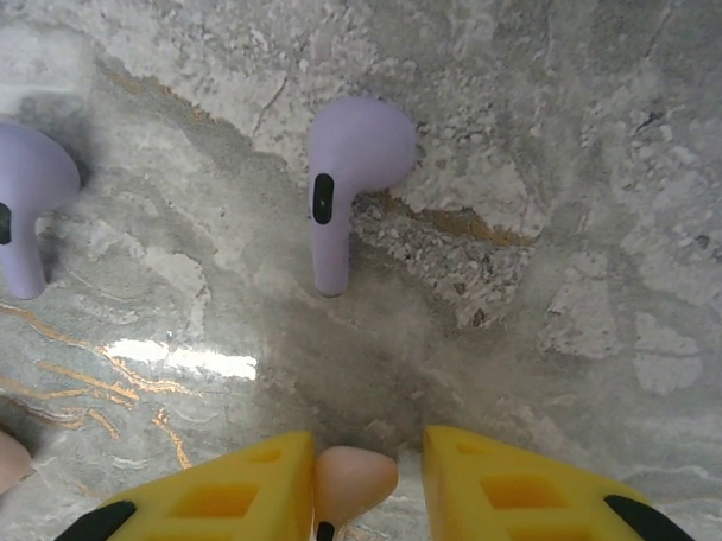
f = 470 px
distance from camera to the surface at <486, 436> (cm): 9.2
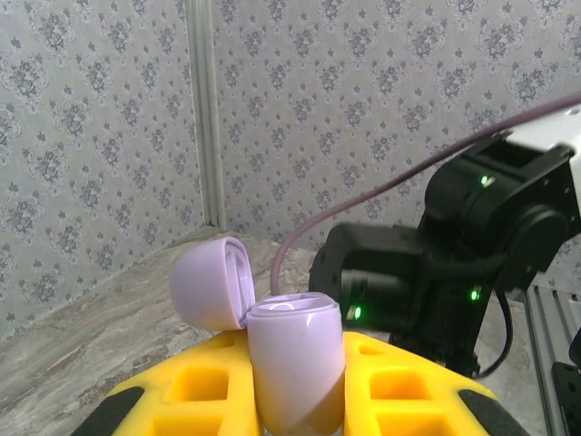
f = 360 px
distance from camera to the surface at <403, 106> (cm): 67.0
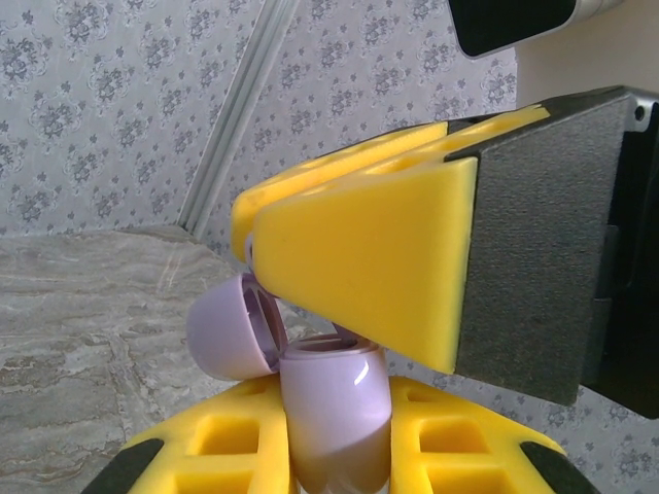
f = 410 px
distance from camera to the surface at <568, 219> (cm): 6.9
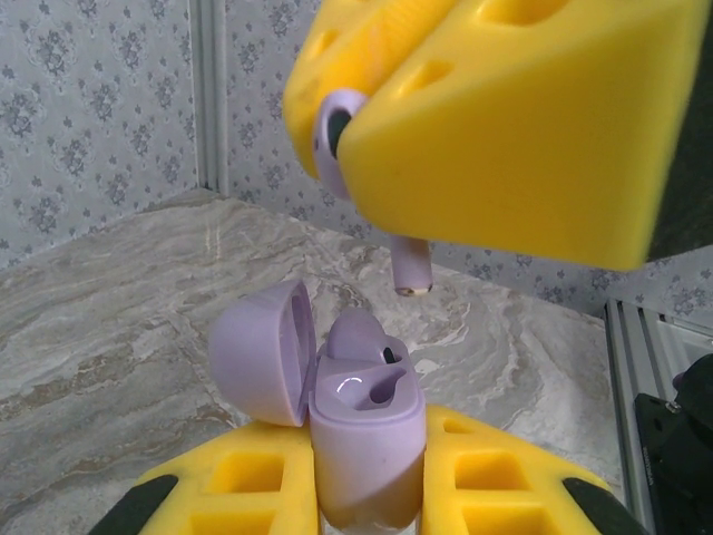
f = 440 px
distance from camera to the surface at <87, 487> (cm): 32.1
